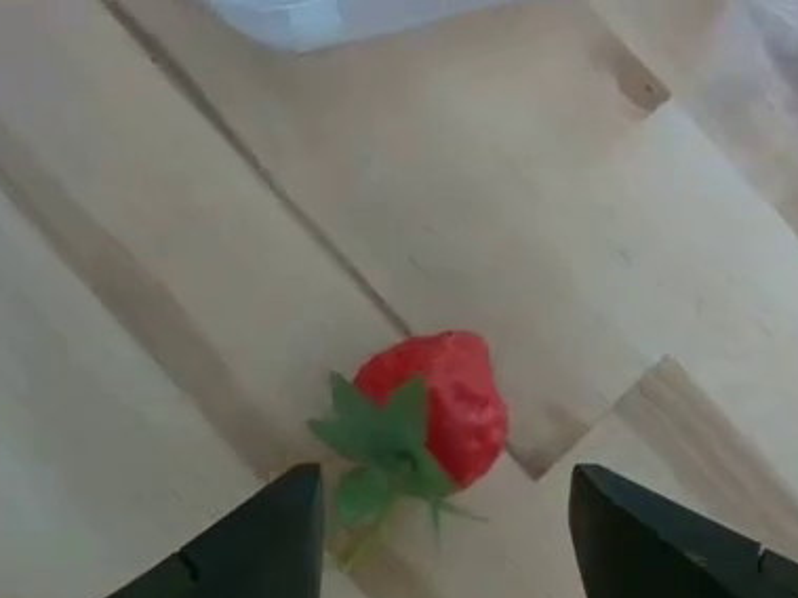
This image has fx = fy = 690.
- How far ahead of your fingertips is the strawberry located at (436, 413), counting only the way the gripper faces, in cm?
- Approximately 1.8 cm
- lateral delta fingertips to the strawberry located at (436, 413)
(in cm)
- Left: 0.4 cm
